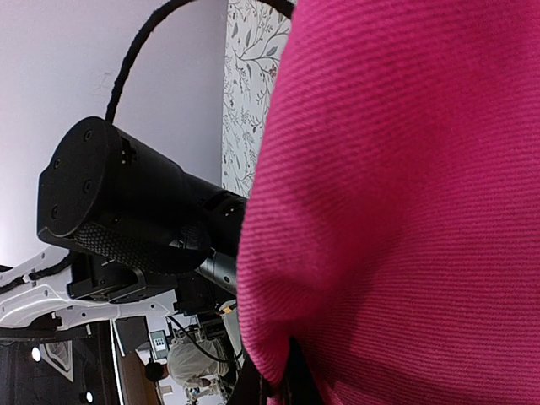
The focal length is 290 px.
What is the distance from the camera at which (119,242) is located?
0.110 meters

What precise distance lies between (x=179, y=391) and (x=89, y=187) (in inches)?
143.40

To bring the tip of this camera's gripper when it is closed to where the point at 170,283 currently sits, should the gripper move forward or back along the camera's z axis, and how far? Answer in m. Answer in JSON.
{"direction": "forward", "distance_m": 0.108}

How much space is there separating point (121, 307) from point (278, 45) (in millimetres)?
401

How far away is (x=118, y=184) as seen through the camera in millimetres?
103

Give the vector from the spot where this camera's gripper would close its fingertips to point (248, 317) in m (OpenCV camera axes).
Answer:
(-0.007, -0.024, -0.027)

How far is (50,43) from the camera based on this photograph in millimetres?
323

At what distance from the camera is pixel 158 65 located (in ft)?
1.411

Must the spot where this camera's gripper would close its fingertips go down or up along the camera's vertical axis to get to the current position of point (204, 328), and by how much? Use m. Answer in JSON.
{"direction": "down", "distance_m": 1.487}

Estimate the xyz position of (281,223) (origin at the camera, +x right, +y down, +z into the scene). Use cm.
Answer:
(0.2, 0.5, 5.9)

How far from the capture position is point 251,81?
0.340m

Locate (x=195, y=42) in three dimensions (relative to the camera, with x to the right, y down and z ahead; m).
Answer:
(-0.130, -0.270, 0.430)

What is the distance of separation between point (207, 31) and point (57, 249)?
0.410 meters

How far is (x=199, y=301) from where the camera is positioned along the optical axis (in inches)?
17.60

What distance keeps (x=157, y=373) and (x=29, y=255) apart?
2625mm

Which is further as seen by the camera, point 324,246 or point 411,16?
point 324,246

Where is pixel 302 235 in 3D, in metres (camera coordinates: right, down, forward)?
(0.007, 0.007, 0.060)

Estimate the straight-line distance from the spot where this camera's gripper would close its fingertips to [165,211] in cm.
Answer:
7.9

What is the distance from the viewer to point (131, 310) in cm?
37.6

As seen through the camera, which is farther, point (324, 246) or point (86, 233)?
point (86, 233)

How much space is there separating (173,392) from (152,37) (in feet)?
11.774

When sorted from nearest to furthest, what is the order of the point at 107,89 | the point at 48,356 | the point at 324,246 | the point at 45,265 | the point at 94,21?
the point at 324,246 < the point at 45,265 < the point at 94,21 < the point at 107,89 < the point at 48,356

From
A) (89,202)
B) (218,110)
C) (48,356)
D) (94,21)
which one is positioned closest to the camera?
(89,202)

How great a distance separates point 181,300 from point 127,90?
14.53 inches

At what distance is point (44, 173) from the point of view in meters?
0.119

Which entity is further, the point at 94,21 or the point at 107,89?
the point at 107,89

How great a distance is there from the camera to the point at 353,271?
7.3 centimetres
